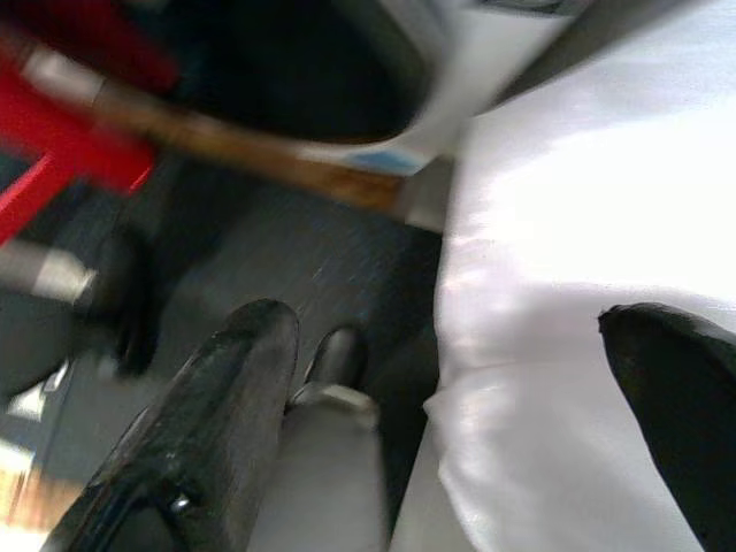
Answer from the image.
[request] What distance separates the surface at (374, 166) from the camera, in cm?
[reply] 59.2
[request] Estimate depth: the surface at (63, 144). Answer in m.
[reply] 0.519
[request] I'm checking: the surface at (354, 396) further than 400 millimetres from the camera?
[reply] No
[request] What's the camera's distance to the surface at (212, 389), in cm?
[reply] 6.3
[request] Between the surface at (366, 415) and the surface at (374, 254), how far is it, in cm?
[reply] 38.7
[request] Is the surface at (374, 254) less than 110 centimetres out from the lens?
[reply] Yes
